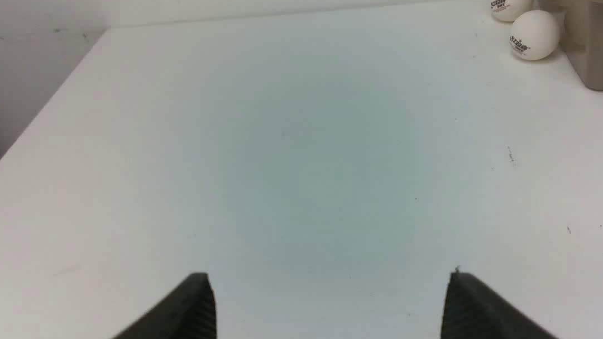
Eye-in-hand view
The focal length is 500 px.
(1) What's the camera depth reading for pixel (x=3, y=252) (metres)?
Solution: 0.348
(2) Tell me the distance between the camera and pixel (x=321, y=324). In metres, please.
Solution: 0.271
(3) From the camera, how far is pixel (x=210, y=105) (metres)?
Solution: 0.452
(4) Is it the case that pixel (x=233, y=15) is closer to the camera than pixel (x=106, y=263)? True or false?
Solution: false
